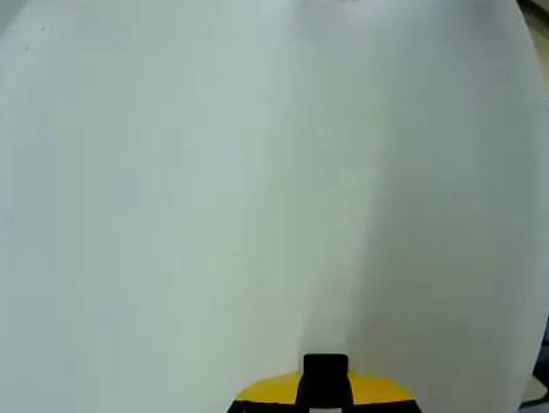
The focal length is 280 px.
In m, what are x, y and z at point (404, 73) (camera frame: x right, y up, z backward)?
(0.074, 0.084, -0.140)

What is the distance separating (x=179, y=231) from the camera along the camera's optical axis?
138mm

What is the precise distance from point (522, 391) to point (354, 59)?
24.5 cm

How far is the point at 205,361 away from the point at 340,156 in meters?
0.127

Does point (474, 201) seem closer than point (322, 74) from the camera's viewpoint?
Yes

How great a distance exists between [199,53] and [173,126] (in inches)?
2.21

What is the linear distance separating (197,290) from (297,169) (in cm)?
7.8

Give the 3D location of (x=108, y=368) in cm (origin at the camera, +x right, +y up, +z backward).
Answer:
(-11.3, -9.6, -13.0)

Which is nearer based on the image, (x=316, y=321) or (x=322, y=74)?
(x=316, y=321)

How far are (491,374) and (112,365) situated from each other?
0.772 ft

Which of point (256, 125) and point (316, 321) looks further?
point (256, 125)

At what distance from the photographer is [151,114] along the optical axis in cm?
15.5

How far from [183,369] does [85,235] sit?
10.4cm

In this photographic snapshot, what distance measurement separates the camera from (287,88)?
14.5cm

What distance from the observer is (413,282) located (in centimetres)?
11.8

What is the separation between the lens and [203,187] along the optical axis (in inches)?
5.53

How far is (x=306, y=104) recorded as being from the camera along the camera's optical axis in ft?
0.466

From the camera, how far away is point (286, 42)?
0.153m

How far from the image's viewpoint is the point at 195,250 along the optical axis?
0.135 m

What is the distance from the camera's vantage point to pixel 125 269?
0.139 meters

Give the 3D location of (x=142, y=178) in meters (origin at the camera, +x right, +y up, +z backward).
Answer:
(-0.077, 0.018, -0.147)
